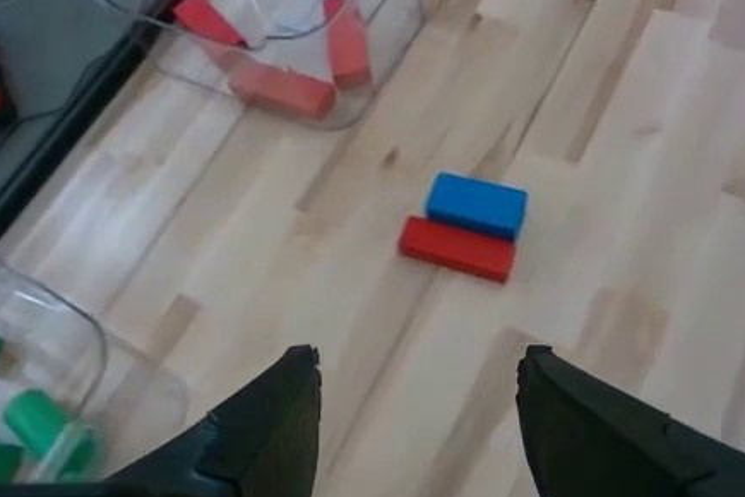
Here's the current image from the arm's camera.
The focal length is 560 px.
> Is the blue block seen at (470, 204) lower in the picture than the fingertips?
No.
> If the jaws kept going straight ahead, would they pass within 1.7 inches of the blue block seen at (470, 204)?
No
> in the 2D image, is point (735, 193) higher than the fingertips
Yes.
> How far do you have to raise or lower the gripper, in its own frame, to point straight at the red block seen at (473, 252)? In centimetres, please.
The TCP, moving up or down in the gripper's frame to center on the red block seen at (473, 252), needs to go 5.5 centimetres down.
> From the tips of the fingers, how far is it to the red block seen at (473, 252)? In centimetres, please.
I estimate 25.7 centimetres.
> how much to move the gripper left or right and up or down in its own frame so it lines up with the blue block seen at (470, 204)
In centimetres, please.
It's 5.3 centimetres to the right and 2.6 centimetres down in the gripper's frame.
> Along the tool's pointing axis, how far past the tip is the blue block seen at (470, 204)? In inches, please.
The blue block seen at (470, 204): 10.0 inches.
